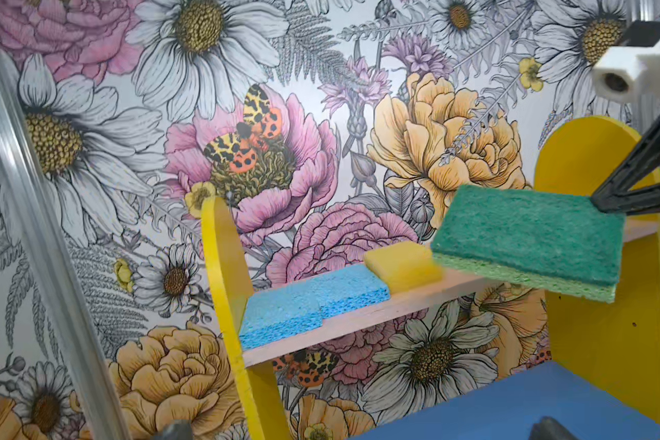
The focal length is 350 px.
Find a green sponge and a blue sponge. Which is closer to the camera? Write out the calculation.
Green sponge: pixel (531, 238), depth ≈ 23.3 cm
Blue sponge: pixel (350, 288), depth ≈ 38.0 cm
Depths: 23.3 < 38.0
Closer to the camera: green sponge
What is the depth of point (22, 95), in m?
0.565
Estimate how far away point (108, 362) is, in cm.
64.1
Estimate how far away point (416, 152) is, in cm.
71.1
